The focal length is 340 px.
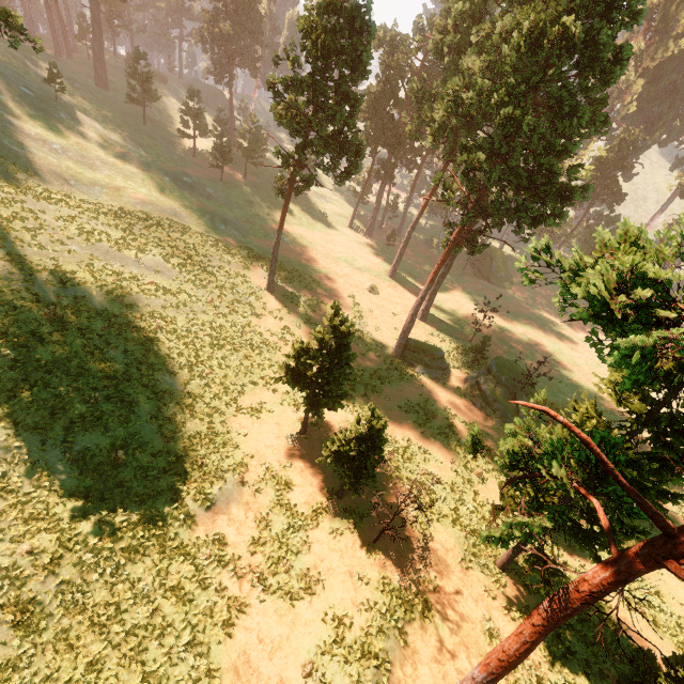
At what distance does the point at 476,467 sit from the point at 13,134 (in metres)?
46.4

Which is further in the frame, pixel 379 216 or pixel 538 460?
pixel 379 216

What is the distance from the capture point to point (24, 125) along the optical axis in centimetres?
3114

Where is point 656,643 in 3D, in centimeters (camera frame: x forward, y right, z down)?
(1717, 1580, 1516)

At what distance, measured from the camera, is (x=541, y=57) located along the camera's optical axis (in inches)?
756

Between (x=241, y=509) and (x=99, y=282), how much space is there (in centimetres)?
1821

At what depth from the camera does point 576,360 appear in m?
43.0

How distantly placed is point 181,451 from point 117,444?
114 inches

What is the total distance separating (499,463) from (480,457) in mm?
17221

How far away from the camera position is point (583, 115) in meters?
20.4

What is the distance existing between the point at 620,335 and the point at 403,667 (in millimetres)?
14120

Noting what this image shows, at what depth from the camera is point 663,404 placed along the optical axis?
11750 millimetres

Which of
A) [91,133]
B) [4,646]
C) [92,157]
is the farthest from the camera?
[91,133]

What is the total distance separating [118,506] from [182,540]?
2.95 metres

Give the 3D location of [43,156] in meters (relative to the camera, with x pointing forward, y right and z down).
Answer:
(29.92, -26.13, -16.22)

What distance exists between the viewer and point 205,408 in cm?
2028

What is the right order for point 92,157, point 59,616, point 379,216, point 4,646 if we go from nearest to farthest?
1. point 4,646
2. point 59,616
3. point 92,157
4. point 379,216

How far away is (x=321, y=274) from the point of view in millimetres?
40969

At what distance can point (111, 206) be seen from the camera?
31391 mm

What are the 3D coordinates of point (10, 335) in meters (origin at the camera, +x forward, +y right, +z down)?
(17.02, -16.51, -0.35)

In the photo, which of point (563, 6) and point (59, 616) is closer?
point (59, 616)

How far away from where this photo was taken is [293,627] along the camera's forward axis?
1280cm

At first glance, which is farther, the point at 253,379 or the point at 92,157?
the point at 92,157
